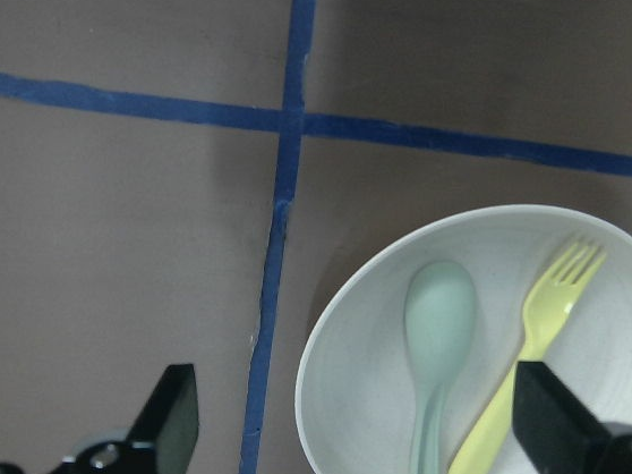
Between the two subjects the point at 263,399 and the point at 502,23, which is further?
the point at 263,399

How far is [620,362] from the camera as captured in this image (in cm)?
28.5

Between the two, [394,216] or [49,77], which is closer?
[49,77]

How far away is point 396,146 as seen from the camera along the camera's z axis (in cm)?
24.2

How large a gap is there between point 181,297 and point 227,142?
81mm

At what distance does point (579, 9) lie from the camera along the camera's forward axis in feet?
0.744

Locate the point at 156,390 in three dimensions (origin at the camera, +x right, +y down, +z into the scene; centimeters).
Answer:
(-3.8, 3.6, 12.5)

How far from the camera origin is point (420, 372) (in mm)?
269

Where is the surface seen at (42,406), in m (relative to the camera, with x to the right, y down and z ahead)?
(-0.144, 0.089, 0.278)

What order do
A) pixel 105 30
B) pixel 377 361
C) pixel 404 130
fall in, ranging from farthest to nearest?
pixel 377 361 > pixel 404 130 > pixel 105 30

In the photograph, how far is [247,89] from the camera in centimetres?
22.8

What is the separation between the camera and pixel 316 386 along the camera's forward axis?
26.0 cm

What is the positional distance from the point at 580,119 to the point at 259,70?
147mm

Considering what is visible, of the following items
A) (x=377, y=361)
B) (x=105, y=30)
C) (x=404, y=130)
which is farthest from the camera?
(x=377, y=361)

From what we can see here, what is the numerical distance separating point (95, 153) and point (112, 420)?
0.476ft

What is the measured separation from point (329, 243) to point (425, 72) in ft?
0.292

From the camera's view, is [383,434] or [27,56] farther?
[383,434]

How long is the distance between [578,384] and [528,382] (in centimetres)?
19.1

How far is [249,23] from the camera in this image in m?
0.219

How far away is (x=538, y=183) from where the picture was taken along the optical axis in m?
0.254

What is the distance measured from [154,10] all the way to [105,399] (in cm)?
19.4

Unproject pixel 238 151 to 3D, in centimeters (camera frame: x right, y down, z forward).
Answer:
(-3.5, -3.8, 23.7)

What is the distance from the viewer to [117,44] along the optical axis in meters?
0.218
